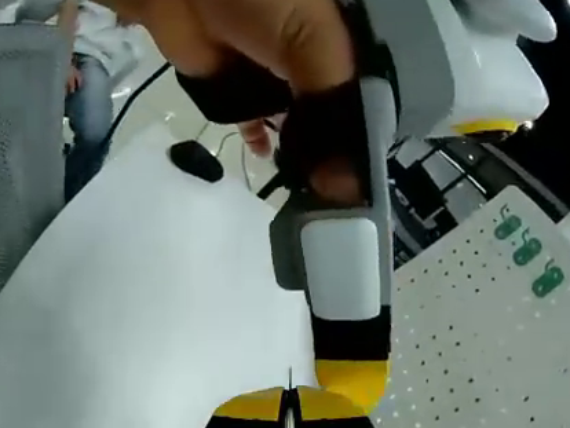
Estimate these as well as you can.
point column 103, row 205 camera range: 0.279 metres
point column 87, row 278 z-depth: 0.212 metres
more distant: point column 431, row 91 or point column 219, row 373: Point column 219, row 373
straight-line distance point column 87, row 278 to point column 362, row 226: 0.246 metres
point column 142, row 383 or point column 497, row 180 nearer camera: Point column 142, row 383
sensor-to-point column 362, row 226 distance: 0.074 metres
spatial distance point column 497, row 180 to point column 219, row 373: 4.554 metres
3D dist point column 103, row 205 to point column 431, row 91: 0.320 metres
